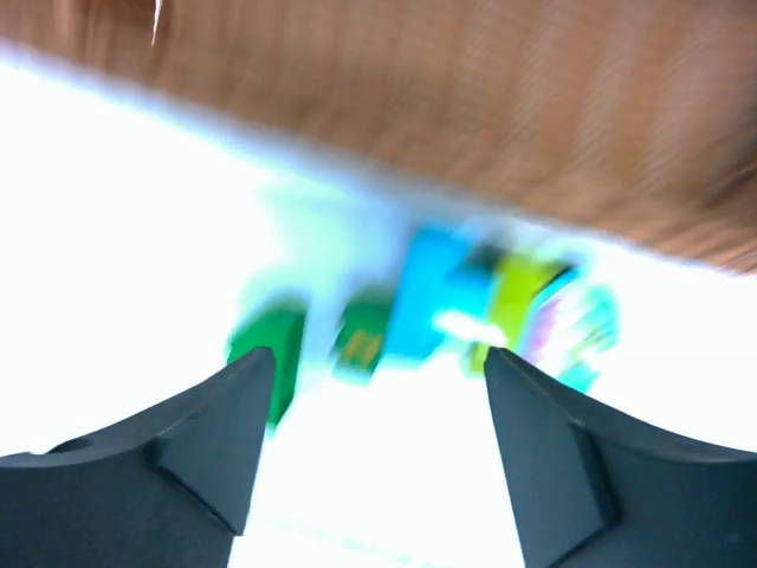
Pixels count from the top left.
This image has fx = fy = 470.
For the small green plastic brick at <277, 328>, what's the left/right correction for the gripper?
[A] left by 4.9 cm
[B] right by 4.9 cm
A
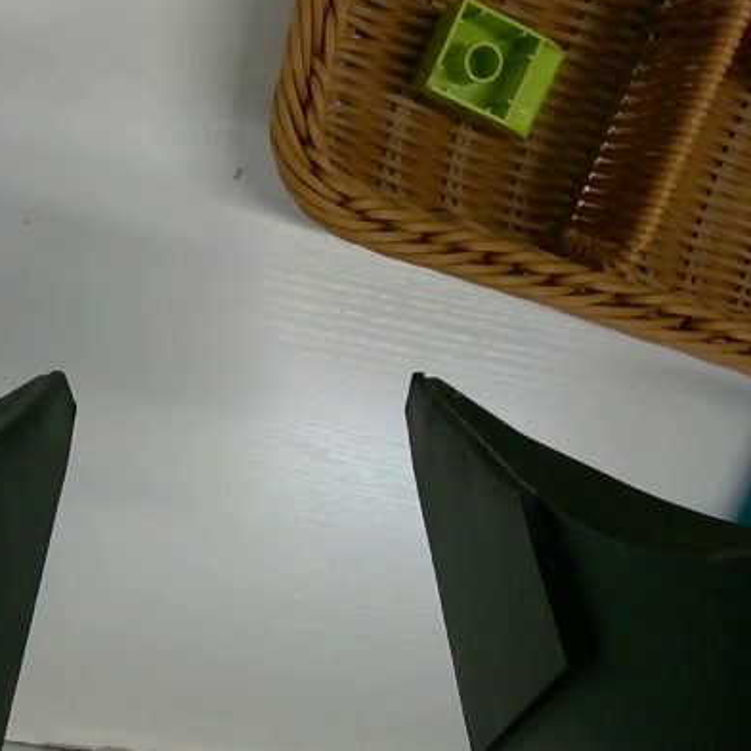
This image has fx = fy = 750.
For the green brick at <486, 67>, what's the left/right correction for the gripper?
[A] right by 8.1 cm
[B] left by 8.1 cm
A
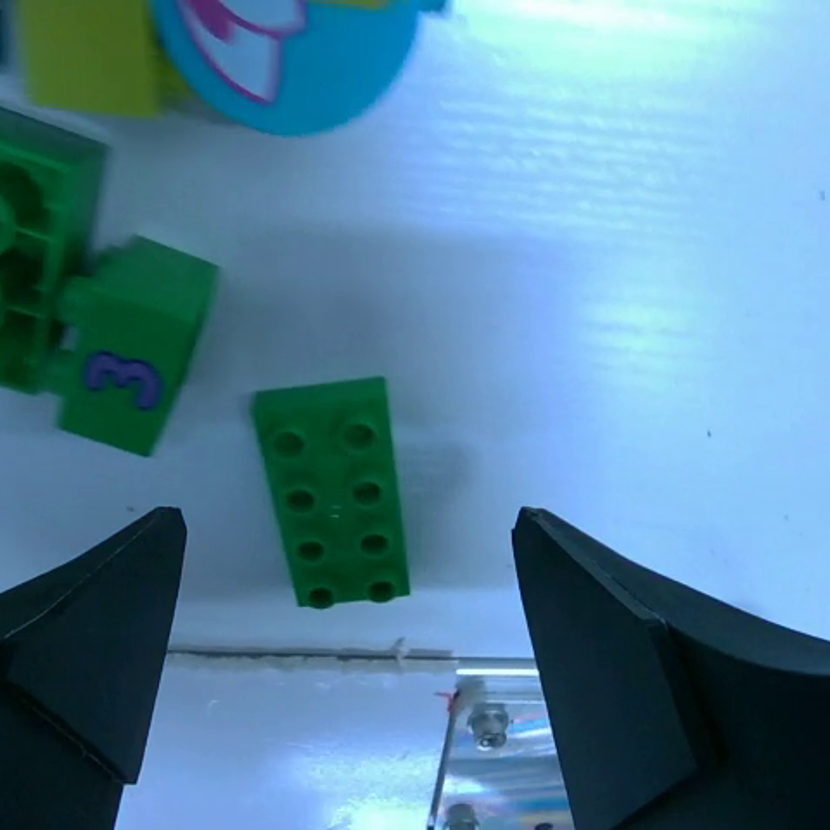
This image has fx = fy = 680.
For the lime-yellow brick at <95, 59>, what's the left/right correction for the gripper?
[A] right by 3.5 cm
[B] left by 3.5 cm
B
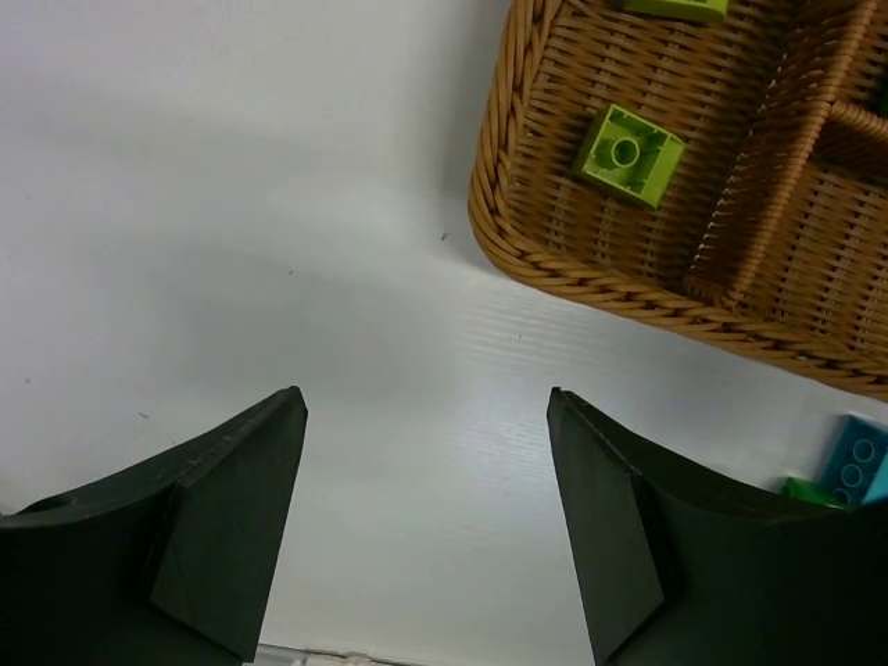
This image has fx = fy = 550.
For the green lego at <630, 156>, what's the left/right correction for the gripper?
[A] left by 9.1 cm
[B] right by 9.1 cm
B
